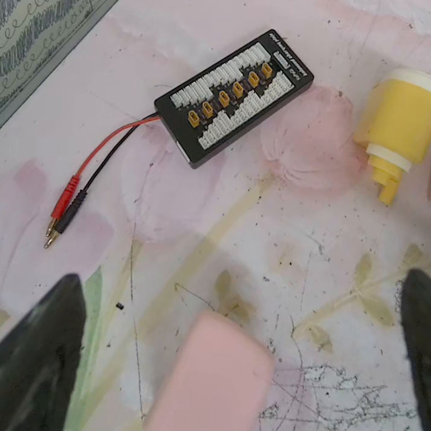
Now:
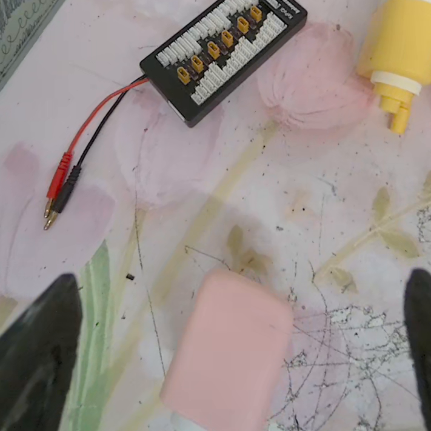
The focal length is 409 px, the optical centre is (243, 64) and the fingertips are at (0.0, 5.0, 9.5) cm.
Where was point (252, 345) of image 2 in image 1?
[235, 388]
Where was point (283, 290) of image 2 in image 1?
[263, 340]
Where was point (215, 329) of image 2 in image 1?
[202, 369]
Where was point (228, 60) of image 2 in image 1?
[236, 111]
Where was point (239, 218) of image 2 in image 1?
[229, 264]
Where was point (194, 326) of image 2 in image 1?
[183, 361]
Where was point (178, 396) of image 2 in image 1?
[161, 428]
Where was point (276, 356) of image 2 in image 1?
[254, 403]
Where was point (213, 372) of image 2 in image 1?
[196, 410]
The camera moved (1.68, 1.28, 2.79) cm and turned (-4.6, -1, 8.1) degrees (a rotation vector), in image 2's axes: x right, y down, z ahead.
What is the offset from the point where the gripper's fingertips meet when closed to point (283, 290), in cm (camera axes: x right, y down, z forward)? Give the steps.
Match in image 1: (263, 340)
Lens distortion: small, but non-square pixels can throw off triangulation
Depth by eye ≈ 28.7 cm
Right of the camera ≈ 2.8 cm
Down from the camera ≈ 14.9 cm
Offset = (right, down, depth) − fingertips = (2.8, 14.9, 28.7) − (0.0, 5.0, 9.5) = (2.8, 9.9, 19.2) cm
Between the fingers? no
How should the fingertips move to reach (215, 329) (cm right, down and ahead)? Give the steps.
Match in image 1: (202, 369)
Lens distortion: small, but non-square pixels can throw off triangulation
Depth by eye ≈ 20.9 cm
Right of the camera ≈ -1.4 cm
Down from the camera ≈ 12.7 cm
Offset = (right, down, depth) − fingertips = (-1.4, 12.7, 20.9) − (0.0, 5.0, 9.5) = (-1.4, 7.7, 11.4) cm
Between the fingers? no
